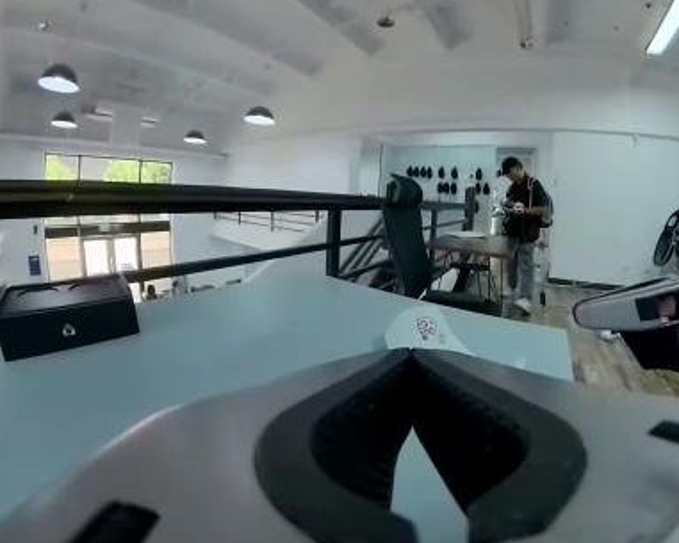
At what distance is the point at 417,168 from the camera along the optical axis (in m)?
5.550

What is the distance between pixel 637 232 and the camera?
218.5 centimetres

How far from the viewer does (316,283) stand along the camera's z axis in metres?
0.848

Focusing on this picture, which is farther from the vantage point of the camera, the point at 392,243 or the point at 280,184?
the point at 280,184

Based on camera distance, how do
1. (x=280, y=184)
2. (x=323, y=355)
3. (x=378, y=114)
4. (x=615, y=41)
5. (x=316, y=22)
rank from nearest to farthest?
1. (x=323, y=355)
2. (x=615, y=41)
3. (x=316, y=22)
4. (x=378, y=114)
5. (x=280, y=184)

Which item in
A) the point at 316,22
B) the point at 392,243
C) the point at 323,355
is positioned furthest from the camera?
the point at 316,22

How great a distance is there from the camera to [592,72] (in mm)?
1983

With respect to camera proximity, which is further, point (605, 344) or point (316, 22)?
point (316, 22)

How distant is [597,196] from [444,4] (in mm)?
3424

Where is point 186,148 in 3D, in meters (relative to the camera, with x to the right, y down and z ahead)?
(-3.918, -2.817, 6.094)

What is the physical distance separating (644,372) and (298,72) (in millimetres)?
6595

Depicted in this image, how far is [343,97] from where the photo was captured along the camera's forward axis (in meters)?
4.629

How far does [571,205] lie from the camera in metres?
2.725

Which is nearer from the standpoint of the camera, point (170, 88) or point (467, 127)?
point (467, 127)

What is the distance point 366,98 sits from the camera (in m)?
4.343

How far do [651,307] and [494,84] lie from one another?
443.2 cm

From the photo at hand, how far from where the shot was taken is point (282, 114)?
559.7cm

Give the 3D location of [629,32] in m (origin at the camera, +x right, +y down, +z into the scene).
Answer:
(3.534, -2.945, 1.257)

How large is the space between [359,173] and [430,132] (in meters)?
1.729

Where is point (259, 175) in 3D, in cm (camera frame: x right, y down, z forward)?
(-205.1, -229.5, 648.7)

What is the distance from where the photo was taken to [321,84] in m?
4.838

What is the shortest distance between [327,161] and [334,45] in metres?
2.218

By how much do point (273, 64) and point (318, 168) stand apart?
7.412ft
